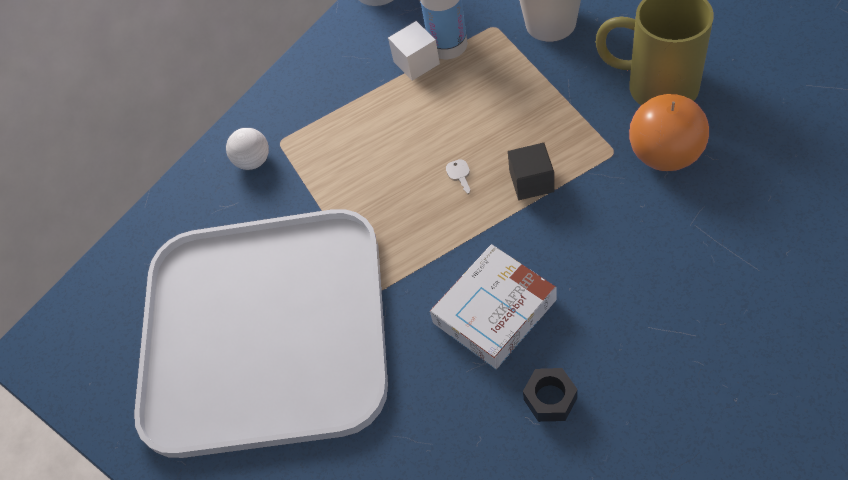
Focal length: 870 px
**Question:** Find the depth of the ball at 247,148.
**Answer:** 86.7 centimeters

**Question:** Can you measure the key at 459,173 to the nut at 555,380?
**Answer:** 23.9 centimeters

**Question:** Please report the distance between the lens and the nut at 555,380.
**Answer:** 72.0 centimeters

